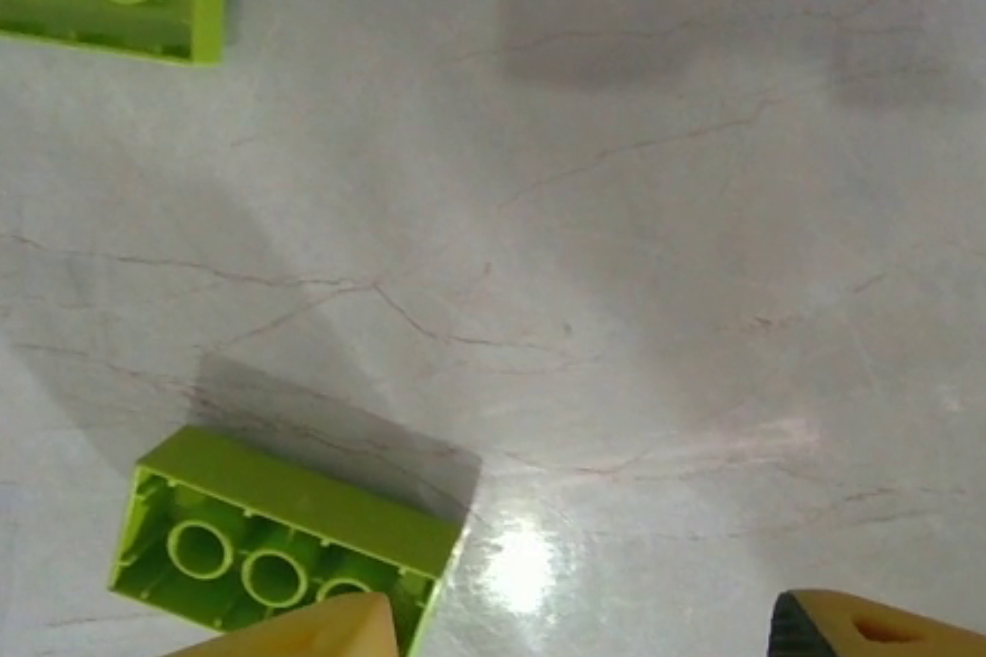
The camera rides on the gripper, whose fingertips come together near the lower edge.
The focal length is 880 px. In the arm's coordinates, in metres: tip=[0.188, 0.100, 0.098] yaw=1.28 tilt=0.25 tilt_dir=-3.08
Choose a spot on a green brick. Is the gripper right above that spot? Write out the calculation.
Green brick: at (292, 552)
Going straight down, the gripper lands at: (620, 383)
Gap right in the image ≈ -0.064 m
Gap up in the image ≈ -0.030 m
Image right, in the arm's axes = (cos(yaw), sin(yaw)) = (cos(1.28), sin(1.28)) = (0.287, 0.958)
Image up, in the arm's axes = (-sin(yaw), cos(yaw)) = (-0.958, 0.287)
Move = gap right · image right + gap up · image up = -0.064 · (0.287, 0.958) + (-0.030) · (-0.958, 0.287) = (0.010, -0.070) m
Target = tip + move = (0.188, 0.100) + (0.010, -0.070) = (0.198, 0.030) m
Distance to move = √(0.010² + (-0.070)²) = 0.071 m
Lined up (within 0.02 m)? 0.071 ≥ 0.02, so no
